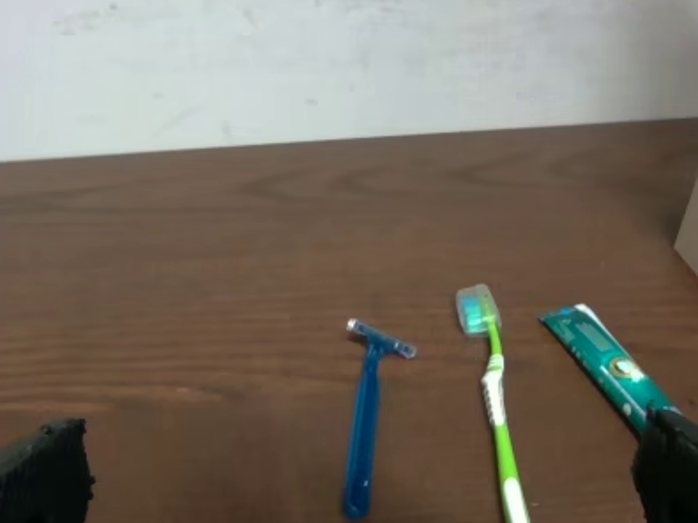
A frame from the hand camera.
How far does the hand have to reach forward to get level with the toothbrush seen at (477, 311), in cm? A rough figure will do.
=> approximately 23 cm
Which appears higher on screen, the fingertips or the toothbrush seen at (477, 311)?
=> the toothbrush seen at (477, 311)
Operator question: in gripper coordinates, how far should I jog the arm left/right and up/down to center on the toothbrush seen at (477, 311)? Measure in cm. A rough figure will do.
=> right: 8 cm, down: 12 cm
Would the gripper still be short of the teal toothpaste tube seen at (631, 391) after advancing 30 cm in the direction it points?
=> no
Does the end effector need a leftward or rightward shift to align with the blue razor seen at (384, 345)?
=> right
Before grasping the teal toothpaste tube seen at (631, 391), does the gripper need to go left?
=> no
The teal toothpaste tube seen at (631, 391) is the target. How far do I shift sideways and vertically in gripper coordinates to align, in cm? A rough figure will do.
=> right: 15 cm, down: 13 cm
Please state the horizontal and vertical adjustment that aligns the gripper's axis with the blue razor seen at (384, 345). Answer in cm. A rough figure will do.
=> right: 2 cm, down: 14 cm
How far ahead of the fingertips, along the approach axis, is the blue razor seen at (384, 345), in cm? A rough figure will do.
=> approximately 22 cm
